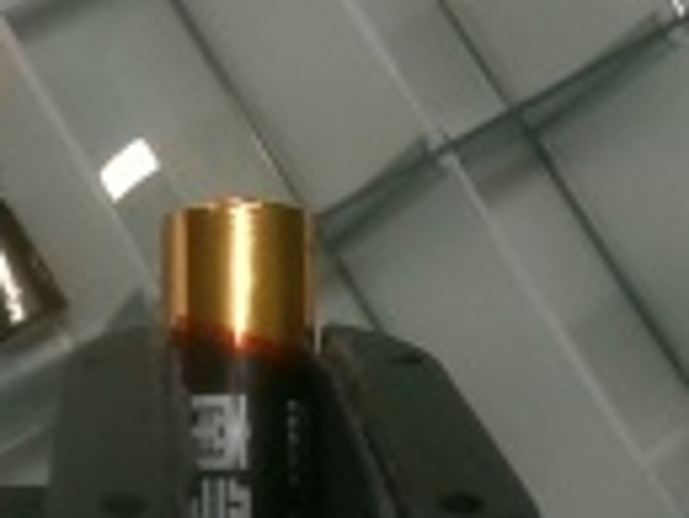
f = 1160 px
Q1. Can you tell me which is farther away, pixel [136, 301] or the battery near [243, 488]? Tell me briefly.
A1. Of the pair pixel [136, 301] and the battery near [243, 488], the one farther out is pixel [136, 301].

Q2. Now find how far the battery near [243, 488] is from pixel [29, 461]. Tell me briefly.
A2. Taking depth into account, pixel [29, 461] and the battery near [243, 488] are 8.9 cm apart.

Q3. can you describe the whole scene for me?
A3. two dark gripper fingers hold a battery with a gold end and a black body with white lettering. behind it are see-through plastic dividers forming compartments, with a small bright reflection on the left. part of another shiny metallic object shows at the left edge.

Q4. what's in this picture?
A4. a gripper is holding a black and gold battery over a clear divided plastic container.

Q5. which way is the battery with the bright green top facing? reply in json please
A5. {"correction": "the battery's top is gold or copper colored, not bright green", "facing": "its gold end points toward the top of the picture"}

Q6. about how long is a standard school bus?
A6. a full-size school bus is usually around 35 to 40 feet long.

